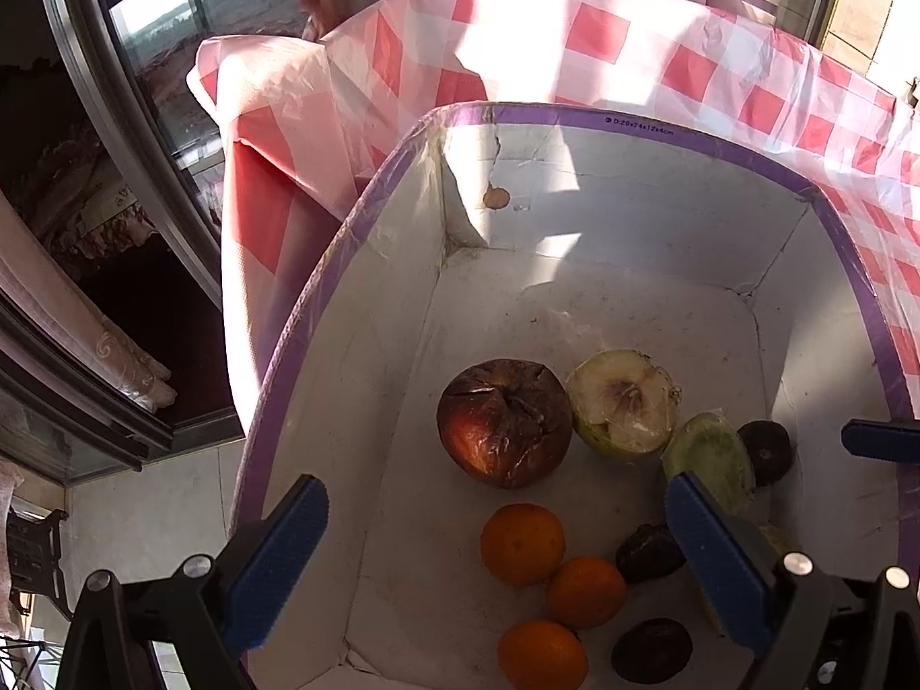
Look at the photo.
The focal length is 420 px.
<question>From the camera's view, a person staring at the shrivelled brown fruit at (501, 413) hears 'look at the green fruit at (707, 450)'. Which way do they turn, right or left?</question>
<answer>right</answer>
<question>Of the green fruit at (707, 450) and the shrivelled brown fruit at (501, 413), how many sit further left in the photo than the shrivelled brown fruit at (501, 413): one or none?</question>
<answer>none</answer>
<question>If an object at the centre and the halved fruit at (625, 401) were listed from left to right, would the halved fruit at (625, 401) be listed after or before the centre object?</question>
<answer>after</answer>
